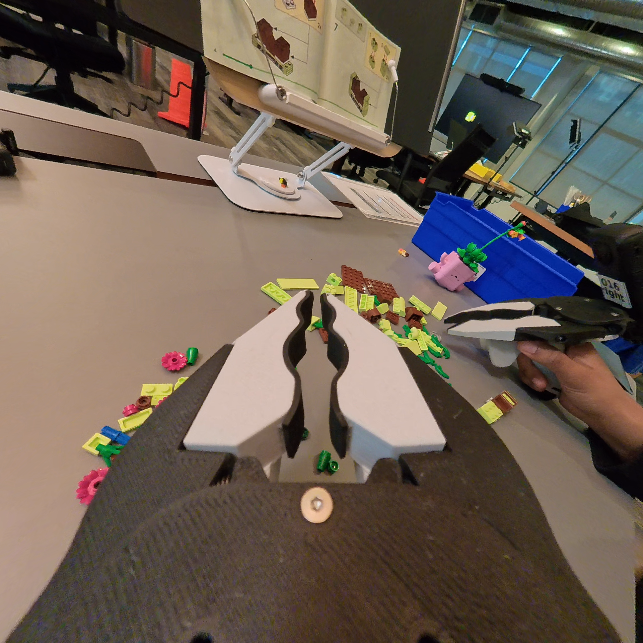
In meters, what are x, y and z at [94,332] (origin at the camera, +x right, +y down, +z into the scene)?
(-0.149, 0.007, 0.177)

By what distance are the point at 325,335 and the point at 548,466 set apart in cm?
25.1

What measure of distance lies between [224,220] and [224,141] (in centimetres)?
291.9

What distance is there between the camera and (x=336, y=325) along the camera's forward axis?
0.107m

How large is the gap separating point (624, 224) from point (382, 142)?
298mm

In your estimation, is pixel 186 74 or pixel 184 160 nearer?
pixel 184 160

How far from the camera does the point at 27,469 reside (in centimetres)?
12.3

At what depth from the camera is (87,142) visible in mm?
336

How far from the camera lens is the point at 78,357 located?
163mm

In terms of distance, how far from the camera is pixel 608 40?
4.104 m

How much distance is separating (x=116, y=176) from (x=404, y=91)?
417 millimetres

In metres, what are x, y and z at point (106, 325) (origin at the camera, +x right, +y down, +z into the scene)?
(-0.146, 0.002, 0.184)

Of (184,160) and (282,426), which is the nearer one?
(282,426)

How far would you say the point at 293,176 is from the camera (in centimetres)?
54.3

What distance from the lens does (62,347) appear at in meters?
0.163

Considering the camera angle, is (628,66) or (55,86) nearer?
(55,86)

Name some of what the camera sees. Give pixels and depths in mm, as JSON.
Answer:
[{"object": "white stand", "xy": [271, 198], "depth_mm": 436}, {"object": "instruction booklet", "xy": [313, 42], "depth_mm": 292}, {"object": "plant", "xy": [452, 275], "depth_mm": 447}, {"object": "blue bin", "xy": [504, 257], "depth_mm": 459}]

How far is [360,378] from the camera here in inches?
3.24
